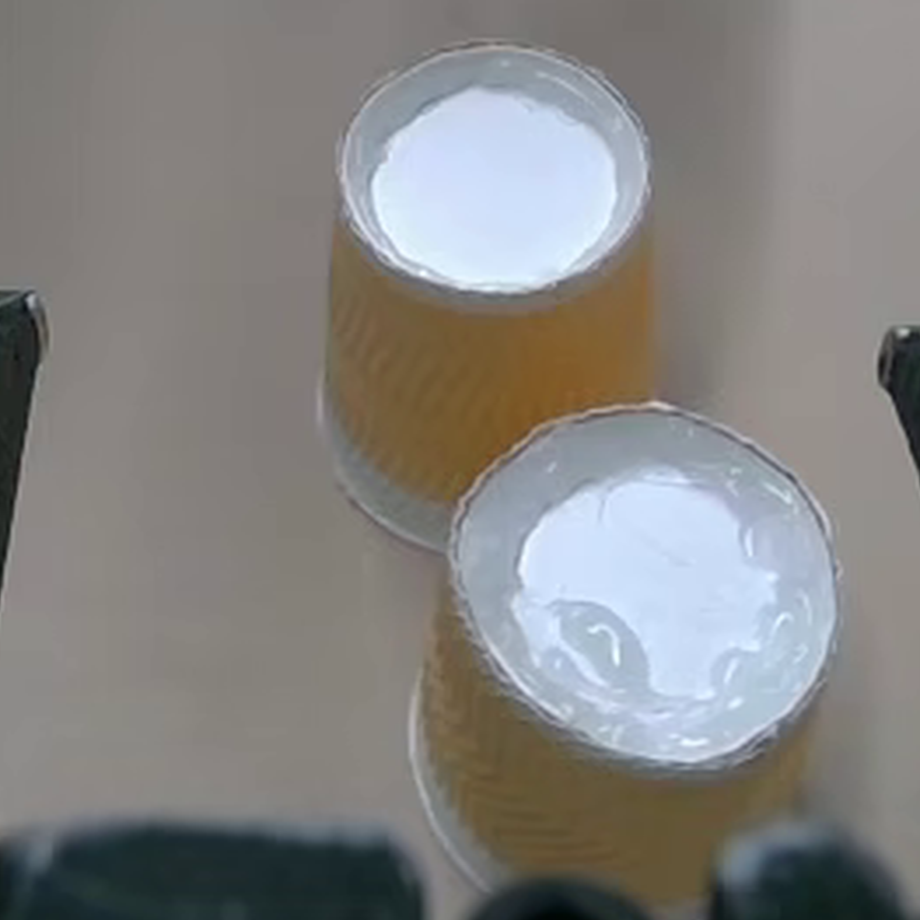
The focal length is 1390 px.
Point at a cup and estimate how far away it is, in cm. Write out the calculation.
Position in the image: (494, 225)
Opposite edges: (330, 295), (652, 295)
Span in pixels = 652 − 330 = 322 px
Actual span ≈ 5.5 cm
Distance from the camera = focal length × actual span ÷ span in pixels = 1390 × 5.5 ÷ 322 = 23.7 cm
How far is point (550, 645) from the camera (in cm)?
18.4
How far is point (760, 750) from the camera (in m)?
0.174
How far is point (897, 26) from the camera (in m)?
0.349
